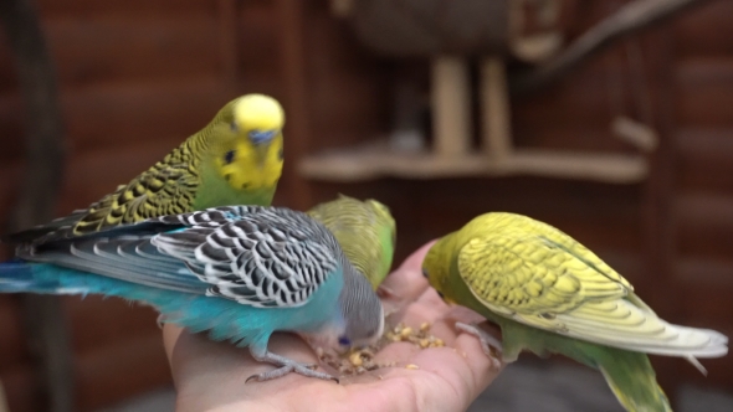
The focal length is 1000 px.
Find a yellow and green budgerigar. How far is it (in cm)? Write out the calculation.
Position in the image: (193, 174)
Opposite edges: (9, 238), (282, 127)
Apparent span = sqrt((282 - 9)**2 + (238 - 127)**2) = 295 px
Real span ~ 10.0 cm
Distance from the camera = focal length * real span / apparent span = 1000 * 10.0 / 295 = 33.9 cm
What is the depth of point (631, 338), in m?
0.328
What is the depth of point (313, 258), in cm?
33.2
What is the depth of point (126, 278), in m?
0.307
